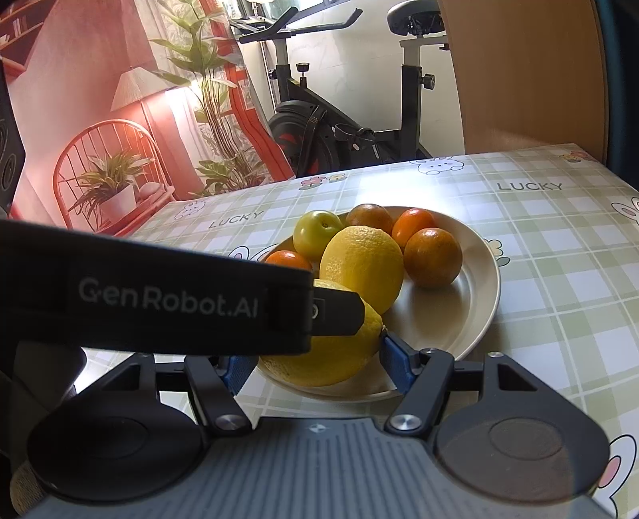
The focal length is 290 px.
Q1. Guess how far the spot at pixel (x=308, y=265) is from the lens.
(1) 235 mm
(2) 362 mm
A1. 1

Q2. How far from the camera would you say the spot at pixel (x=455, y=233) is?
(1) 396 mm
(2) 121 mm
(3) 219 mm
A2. 3

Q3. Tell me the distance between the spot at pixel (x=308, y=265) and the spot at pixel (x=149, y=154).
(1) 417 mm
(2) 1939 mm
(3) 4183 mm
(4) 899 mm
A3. 4

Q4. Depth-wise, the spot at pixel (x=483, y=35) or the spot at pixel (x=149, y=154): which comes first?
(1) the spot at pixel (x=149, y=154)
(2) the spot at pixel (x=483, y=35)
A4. 2

